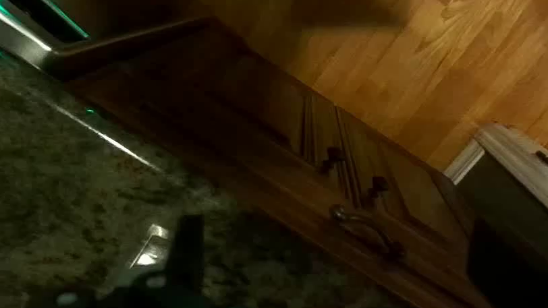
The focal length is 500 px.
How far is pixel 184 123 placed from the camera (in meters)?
0.512

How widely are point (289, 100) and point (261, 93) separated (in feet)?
0.332

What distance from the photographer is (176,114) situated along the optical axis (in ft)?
1.725

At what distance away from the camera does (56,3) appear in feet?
1.756

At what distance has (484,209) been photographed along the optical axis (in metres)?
1.112

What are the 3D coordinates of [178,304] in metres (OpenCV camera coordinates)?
(-0.021, 0.033, 0.105)

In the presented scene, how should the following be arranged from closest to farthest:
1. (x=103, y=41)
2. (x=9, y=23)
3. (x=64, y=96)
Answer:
1. (x=64, y=96)
2. (x=9, y=23)
3. (x=103, y=41)

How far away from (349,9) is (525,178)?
55.5 centimetres

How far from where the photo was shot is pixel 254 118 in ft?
2.260

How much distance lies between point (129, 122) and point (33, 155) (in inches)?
3.27

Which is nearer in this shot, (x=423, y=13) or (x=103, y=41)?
(x=103, y=41)

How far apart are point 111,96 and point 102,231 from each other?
138 millimetres

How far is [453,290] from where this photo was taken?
53.4cm

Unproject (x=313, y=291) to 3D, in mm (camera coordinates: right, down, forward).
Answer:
(34, 117, 416)

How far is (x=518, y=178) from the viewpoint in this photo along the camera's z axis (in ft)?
3.247

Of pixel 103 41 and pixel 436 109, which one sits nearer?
pixel 103 41

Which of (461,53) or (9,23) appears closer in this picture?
(9,23)

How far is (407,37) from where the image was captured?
1.240 m

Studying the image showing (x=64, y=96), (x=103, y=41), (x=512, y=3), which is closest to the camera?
(x=64, y=96)

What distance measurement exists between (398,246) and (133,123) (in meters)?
0.310

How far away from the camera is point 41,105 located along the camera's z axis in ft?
1.249

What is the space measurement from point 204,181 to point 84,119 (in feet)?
0.347

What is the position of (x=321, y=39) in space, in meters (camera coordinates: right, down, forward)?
(0.115, -0.280, 1.252)
